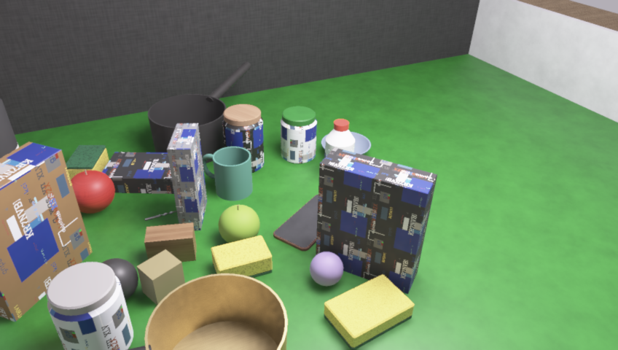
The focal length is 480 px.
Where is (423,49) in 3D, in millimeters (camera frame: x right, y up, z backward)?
(380, 413, -1594)

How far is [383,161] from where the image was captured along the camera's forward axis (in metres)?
0.715

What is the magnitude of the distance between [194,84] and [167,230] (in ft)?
1.968

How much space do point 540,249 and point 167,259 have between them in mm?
637

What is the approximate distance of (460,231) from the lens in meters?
0.889

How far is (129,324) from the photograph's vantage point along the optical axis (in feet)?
2.156

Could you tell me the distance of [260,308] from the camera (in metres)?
0.669

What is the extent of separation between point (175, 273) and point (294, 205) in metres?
0.292

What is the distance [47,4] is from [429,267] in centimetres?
96.0

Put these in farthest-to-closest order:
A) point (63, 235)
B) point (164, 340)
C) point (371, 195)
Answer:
point (63, 235)
point (371, 195)
point (164, 340)

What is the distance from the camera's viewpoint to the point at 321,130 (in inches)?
47.24

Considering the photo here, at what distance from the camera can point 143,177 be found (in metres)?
0.946

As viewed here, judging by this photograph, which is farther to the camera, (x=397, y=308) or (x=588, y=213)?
(x=588, y=213)

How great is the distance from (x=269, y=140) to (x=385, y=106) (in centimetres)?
36.4

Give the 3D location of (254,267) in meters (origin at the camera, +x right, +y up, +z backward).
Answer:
(-0.086, -0.148, -0.768)

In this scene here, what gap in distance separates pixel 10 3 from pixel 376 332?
985mm

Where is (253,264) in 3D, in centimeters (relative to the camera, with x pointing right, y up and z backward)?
(-8.7, -14.1, -76.3)

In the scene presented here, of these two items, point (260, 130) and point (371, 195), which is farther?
point (260, 130)

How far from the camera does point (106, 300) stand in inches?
23.42

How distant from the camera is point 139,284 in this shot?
2.501 feet

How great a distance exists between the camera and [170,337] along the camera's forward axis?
64.9 centimetres

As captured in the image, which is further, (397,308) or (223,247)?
(223,247)

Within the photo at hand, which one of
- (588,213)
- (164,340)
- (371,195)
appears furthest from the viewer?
(588,213)
